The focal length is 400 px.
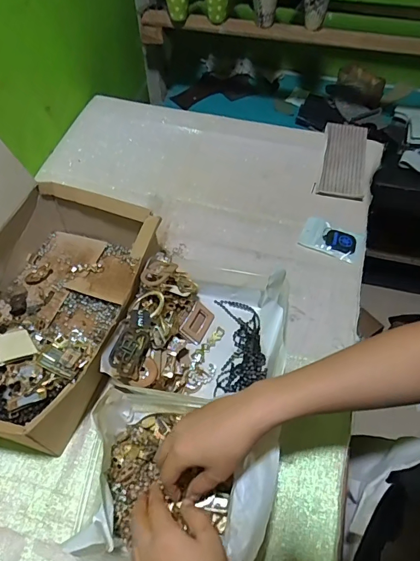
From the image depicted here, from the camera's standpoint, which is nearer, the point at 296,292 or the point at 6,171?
the point at 6,171

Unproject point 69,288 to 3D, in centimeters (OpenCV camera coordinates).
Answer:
(-21.0, 1.2, 60.4)

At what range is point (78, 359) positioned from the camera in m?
0.51

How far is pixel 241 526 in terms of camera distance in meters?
0.39

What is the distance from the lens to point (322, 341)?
57.3 centimetres

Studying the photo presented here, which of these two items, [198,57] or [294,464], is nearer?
[294,464]

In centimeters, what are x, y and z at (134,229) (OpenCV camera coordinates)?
(-11.3, -7.6, 60.5)

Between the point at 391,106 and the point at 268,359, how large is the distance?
0.84 meters

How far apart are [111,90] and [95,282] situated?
65.5 centimetres

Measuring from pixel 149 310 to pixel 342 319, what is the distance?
280mm

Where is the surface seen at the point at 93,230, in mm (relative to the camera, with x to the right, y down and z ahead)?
(-189, -80, 656)

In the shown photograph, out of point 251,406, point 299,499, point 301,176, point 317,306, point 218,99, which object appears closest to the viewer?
point 251,406

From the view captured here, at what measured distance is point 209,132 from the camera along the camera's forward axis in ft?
2.64

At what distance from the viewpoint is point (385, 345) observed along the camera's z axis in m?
0.36

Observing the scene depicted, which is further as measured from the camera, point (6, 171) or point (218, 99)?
point (218, 99)

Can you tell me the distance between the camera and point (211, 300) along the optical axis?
1.996 ft

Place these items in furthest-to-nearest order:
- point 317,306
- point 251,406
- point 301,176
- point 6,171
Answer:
point 301,176, point 317,306, point 6,171, point 251,406

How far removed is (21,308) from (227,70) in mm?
936

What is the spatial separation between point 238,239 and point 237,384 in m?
0.26

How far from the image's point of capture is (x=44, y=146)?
0.76 meters

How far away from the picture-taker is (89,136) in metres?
0.79

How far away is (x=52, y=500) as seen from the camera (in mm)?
468

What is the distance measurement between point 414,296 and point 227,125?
0.95 metres
